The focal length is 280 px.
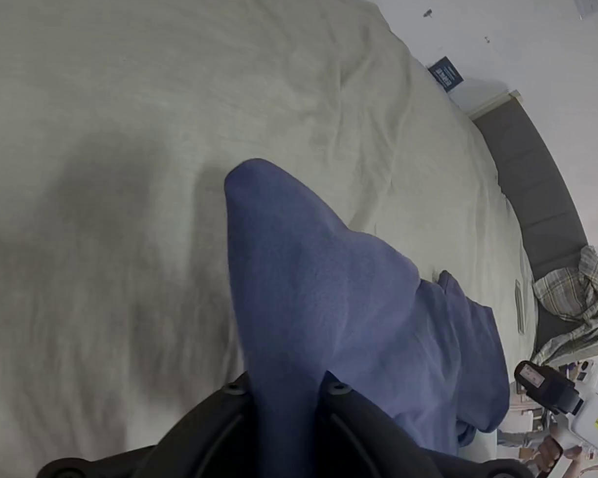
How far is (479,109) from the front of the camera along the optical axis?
1136 millimetres

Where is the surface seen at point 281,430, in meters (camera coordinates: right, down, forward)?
(-0.005, 0.064, 0.079)

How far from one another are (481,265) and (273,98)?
479 millimetres

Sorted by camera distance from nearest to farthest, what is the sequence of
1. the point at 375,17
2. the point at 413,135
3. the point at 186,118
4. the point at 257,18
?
the point at 186,118
the point at 257,18
the point at 413,135
the point at 375,17

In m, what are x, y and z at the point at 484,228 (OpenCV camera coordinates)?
(0.420, -0.027, 0.543)

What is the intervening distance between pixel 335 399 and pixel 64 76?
20.4 cm

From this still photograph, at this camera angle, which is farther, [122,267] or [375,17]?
[375,17]

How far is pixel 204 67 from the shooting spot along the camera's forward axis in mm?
169

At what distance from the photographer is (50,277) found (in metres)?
0.084

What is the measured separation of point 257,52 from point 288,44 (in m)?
0.059

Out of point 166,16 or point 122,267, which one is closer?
point 122,267

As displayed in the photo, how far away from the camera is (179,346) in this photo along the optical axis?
0.370 ft

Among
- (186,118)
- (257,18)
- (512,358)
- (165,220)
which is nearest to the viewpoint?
(165,220)

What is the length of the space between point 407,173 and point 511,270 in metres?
0.621

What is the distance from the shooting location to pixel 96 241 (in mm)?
101

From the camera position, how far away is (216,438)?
58mm

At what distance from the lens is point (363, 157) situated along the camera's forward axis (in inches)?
10.39

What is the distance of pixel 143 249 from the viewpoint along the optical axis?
11.5 centimetres

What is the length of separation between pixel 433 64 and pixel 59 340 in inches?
56.31

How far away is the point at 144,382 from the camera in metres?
0.098

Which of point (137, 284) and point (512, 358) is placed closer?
point (137, 284)

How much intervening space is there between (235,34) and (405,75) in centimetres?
50.4

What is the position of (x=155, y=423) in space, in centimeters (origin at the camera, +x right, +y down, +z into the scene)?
(-6.3, 8.1, 9.4)
